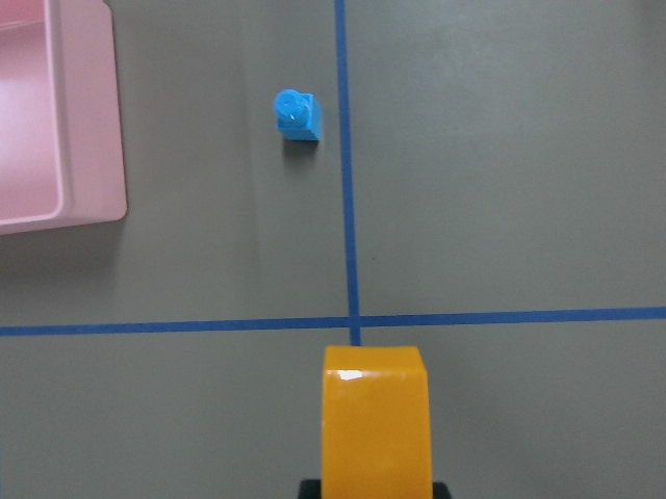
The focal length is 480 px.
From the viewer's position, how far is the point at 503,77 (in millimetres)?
424

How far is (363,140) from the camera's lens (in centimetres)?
44.4

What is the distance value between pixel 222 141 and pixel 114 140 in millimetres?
110

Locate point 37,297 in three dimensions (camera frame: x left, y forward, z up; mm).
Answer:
(307, 498, -52)

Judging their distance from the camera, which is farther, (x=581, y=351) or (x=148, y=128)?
(x=148, y=128)

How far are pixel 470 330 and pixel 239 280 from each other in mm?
217

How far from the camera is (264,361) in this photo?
0.453 meters

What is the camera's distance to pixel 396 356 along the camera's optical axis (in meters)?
0.153

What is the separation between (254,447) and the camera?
1.481 feet

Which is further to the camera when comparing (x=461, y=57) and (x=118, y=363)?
(x=118, y=363)

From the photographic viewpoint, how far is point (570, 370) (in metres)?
0.406

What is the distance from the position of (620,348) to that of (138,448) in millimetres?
451

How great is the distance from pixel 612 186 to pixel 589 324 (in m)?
0.118

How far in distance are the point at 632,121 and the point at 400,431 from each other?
38.7cm

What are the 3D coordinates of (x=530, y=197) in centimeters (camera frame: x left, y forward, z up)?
(-16.9, 41.6, 4.4)

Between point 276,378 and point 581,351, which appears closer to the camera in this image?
point 581,351

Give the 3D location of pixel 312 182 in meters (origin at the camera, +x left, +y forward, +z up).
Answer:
(0.020, 0.451, 0.062)

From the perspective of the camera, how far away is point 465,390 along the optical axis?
42.0 centimetres

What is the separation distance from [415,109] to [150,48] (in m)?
0.276

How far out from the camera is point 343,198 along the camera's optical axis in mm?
445

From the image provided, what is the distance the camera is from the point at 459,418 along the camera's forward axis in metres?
0.420
